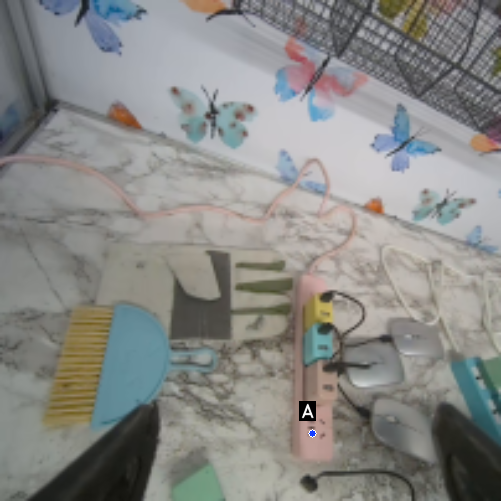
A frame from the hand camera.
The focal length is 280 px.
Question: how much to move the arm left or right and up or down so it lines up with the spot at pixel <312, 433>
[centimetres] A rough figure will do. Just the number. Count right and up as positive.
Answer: [3, -24]

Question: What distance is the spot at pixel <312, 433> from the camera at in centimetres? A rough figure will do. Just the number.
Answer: 33

